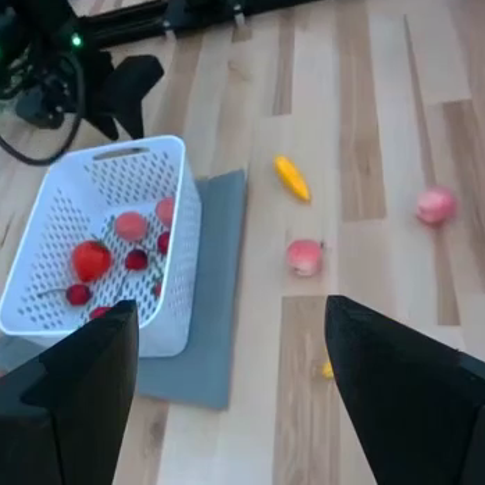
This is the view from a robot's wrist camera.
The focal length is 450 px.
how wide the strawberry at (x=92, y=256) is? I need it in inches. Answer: 1.5 inches
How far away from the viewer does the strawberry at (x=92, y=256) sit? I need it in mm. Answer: 443 millimetres
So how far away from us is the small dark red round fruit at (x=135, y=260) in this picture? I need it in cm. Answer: 43.9 centimetres
